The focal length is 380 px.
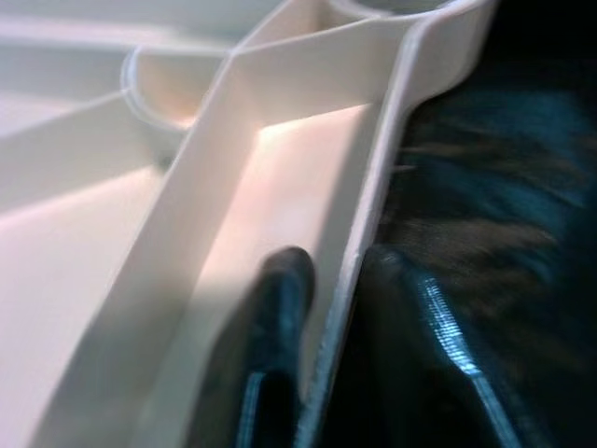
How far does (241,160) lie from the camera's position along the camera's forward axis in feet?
0.506

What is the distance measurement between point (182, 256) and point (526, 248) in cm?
10.8

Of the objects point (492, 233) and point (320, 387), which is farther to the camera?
point (492, 233)

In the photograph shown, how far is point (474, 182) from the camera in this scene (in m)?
0.115

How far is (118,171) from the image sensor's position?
174 millimetres

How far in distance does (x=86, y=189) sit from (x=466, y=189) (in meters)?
0.171

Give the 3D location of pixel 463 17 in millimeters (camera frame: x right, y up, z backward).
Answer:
(49, 62, -113)

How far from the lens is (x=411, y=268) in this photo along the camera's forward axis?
0.247 feet

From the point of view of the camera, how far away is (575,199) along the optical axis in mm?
104

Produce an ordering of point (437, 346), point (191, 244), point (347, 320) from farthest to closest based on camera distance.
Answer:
point (191, 244) → point (347, 320) → point (437, 346)

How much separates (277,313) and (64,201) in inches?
6.75

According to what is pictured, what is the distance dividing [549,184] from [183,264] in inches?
4.73

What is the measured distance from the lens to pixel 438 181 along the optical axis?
119 millimetres

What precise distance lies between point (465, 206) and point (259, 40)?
10.5 cm

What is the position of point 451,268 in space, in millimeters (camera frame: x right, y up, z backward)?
(41, -13, -101)

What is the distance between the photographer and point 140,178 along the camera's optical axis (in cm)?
16.5

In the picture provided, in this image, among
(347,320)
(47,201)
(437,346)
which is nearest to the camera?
(437,346)

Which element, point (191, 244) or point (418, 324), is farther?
point (191, 244)

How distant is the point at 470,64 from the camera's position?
5.01 inches

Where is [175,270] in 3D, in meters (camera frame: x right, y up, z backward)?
(-0.045, -0.017, -0.133)

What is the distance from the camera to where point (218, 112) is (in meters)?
0.151

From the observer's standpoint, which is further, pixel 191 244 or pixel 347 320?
pixel 191 244

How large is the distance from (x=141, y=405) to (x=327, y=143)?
11.1 cm
